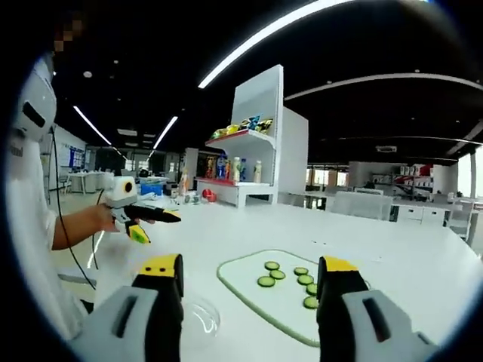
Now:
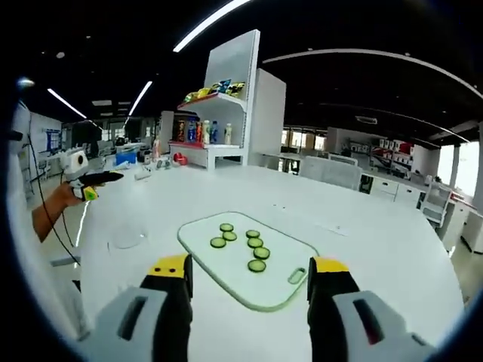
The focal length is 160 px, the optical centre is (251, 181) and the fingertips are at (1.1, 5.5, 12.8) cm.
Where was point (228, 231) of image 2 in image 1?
[274, 270]
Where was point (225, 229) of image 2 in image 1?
[271, 267]
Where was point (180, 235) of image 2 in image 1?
[221, 273]
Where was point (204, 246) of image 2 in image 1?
[250, 285]
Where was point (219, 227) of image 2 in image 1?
[265, 265]
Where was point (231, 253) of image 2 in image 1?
[282, 292]
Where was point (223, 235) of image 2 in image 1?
[271, 274]
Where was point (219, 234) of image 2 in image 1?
[265, 272]
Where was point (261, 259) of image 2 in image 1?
[314, 295]
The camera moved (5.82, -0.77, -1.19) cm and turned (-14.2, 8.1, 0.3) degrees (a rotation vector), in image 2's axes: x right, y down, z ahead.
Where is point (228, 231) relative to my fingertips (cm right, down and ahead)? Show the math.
Match in image 1: (274, 270)
Lens distortion: too large to triangulate
Depth ≈ 34.7 cm
Right of the camera ≈ -5.3 cm
Down from the camera ≈ 11.5 cm
Offset = (right, down, depth) - fingertips = (-5.3, 11.5, 34.7) - (1.1, 5.5, 12.8) = (-6.4, 6.0, 21.9) cm
Between the fingers? no
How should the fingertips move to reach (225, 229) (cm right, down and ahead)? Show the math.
Match in image 1: (271, 267)
Lens distortion: too large to triangulate
Depth ≈ 35.4 cm
Right of the camera ≈ -6.1 cm
Down from the camera ≈ 11.2 cm
Offset = (right, down, depth) - fingertips = (-6.1, 11.2, 35.4) - (1.1, 5.5, 12.8) = (-7.2, 5.7, 22.6) cm
Between the fingers? no
